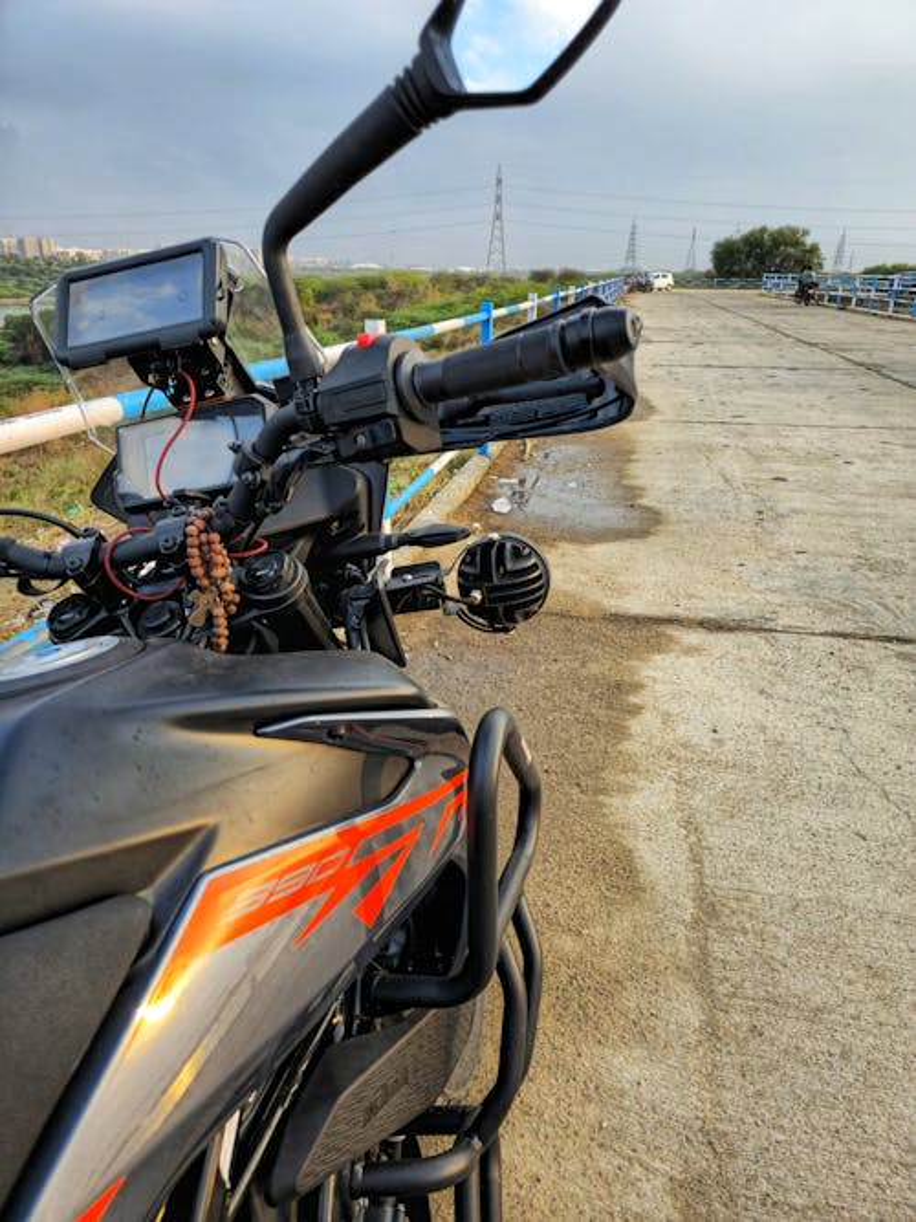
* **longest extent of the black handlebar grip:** 5 in
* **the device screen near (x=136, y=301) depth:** 37 in
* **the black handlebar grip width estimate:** 1 in
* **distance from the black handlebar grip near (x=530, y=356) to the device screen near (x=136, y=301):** 17 in
